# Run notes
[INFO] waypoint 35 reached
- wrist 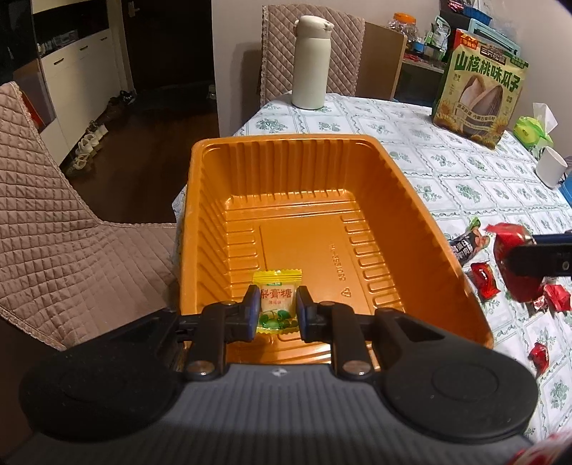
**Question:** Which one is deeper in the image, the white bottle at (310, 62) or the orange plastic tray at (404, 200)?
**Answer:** white bottle

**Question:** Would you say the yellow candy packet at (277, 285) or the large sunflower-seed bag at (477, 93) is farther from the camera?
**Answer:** large sunflower-seed bag

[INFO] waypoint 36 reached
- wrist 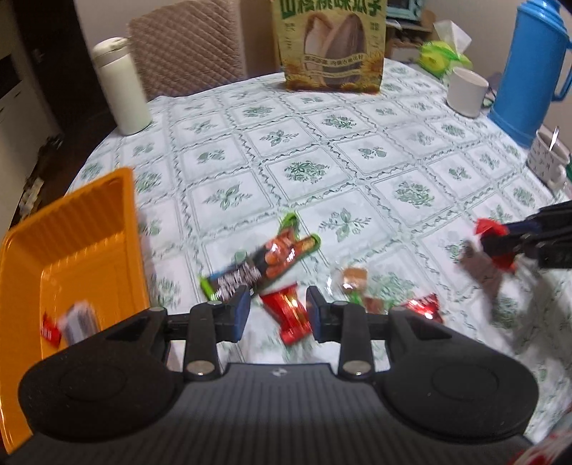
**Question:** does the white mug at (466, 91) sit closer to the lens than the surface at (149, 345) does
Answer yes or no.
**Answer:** No.

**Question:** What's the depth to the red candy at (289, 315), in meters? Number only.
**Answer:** 0.199

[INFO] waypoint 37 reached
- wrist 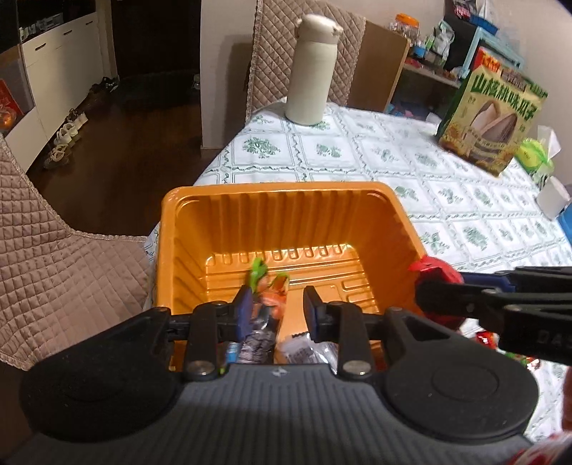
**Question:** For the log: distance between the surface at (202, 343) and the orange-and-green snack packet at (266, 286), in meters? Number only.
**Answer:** 0.158

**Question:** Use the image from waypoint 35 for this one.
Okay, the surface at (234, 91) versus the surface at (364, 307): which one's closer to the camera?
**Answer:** surface at (364, 307)

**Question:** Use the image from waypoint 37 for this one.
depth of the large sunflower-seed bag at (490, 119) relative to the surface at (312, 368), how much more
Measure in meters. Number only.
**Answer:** 0.307

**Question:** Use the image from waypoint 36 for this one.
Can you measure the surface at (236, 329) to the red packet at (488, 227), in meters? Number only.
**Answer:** 0.228

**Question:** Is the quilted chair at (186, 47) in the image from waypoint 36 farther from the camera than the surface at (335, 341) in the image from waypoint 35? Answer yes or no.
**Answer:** Yes.

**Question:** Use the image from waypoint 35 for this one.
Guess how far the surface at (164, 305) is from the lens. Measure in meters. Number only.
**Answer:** 0.539

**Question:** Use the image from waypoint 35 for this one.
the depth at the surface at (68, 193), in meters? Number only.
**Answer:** 0.537

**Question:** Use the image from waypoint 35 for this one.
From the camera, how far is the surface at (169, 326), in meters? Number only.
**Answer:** 0.080

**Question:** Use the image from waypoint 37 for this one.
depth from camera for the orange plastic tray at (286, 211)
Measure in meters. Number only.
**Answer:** 0.236

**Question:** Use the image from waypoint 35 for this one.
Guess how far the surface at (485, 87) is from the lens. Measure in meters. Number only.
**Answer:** 0.379

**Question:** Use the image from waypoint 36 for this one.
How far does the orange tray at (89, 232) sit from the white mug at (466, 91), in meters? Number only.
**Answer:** 0.653

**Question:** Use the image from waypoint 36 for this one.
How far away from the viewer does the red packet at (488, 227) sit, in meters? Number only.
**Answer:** 0.186

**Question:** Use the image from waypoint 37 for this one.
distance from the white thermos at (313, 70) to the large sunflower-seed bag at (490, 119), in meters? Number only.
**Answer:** 0.363

